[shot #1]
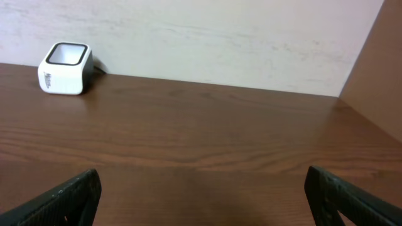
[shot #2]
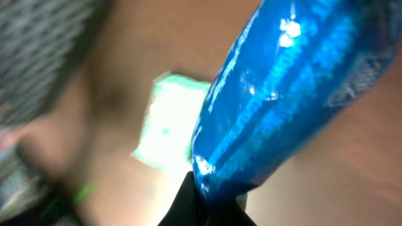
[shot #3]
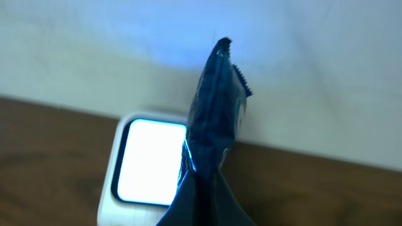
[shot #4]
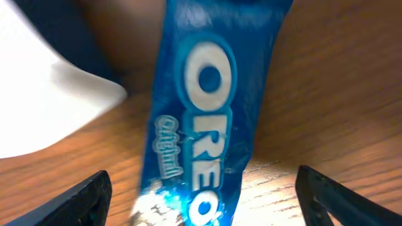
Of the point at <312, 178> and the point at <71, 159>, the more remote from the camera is the point at <71, 159>.
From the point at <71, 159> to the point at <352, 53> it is 7 in.
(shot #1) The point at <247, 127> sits 17 in from the camera.
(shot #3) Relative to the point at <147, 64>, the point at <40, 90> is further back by 3 in.
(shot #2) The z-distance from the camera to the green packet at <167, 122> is 11 in.
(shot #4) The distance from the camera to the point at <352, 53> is 4 in.
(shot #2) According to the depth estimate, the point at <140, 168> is 13 in from the camera.
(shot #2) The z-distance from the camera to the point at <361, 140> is 8 in.
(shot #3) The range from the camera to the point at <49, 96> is 11 in.
